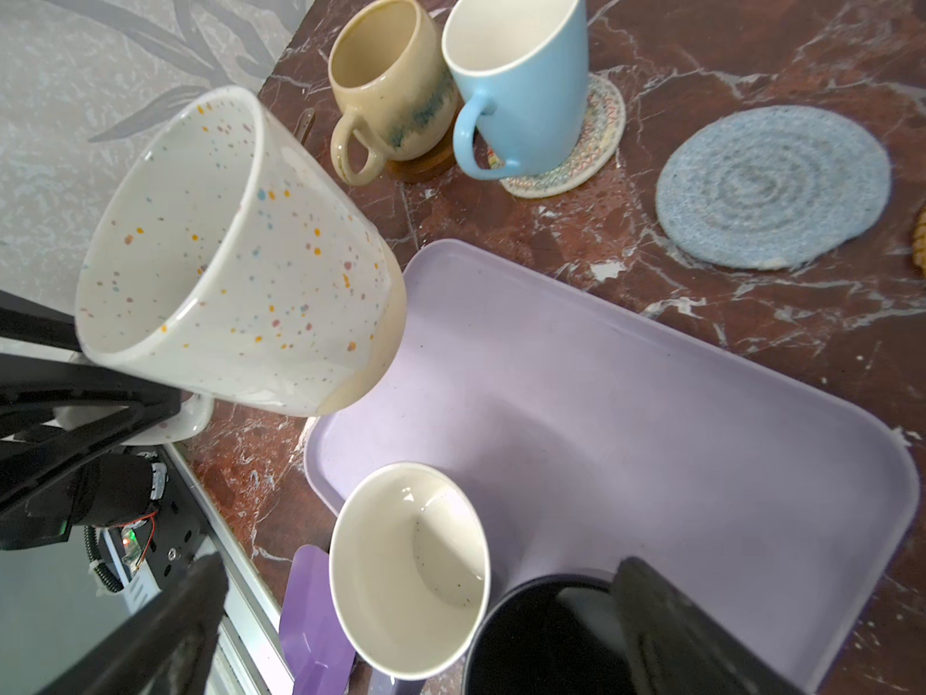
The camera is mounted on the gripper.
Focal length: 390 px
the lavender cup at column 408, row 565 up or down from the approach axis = down
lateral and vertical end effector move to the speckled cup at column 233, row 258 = 4.3 cm to the left, 6.2 cm up
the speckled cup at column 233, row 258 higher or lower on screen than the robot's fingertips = higher
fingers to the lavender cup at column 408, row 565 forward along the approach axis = 10.9 cm
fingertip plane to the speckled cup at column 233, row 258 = 3.6 cm
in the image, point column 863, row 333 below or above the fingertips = above
